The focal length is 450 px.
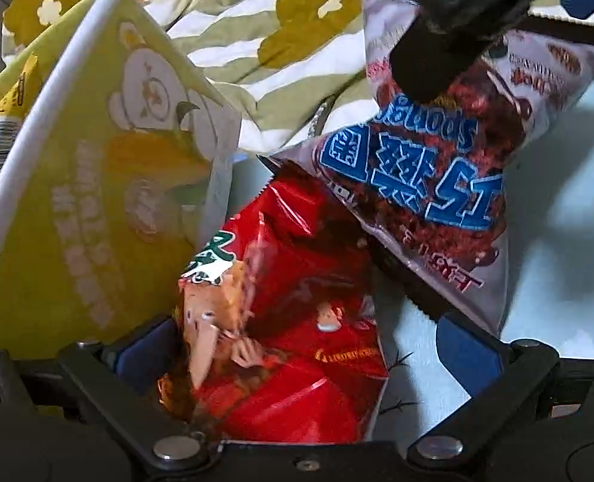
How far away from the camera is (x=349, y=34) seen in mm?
527

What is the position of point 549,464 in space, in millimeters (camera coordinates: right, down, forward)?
(37, 34, 51)

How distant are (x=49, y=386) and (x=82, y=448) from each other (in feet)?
0.114

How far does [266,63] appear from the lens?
2.076ft

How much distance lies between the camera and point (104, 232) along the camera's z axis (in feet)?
0.465

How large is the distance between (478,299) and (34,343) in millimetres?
135

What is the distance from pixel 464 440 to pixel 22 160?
5.26 inches

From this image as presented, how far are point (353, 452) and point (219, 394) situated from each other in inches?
2.31

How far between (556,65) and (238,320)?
124mm

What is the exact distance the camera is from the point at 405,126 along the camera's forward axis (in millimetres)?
126

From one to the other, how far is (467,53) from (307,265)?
7.2 centimetres

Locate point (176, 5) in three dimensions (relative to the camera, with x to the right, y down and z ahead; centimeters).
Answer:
(-26.4, -50.2, 82.9)

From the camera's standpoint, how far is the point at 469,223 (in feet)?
0.408

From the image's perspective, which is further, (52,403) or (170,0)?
(170,0)

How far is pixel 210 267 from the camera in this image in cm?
12.7

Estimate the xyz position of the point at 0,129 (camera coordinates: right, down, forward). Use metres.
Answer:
(-0.136, -0.049, 0.165)

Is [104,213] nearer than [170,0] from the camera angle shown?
Yes

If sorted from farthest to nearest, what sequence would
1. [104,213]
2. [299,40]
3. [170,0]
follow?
[170,0] > [299,40] > [104,213]

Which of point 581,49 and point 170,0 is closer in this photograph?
point 581,49

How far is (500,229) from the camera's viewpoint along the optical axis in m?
0.124

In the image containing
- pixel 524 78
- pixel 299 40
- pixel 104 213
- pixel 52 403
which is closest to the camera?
pixel 52 403

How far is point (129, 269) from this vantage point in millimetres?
150

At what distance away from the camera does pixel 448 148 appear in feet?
0.397
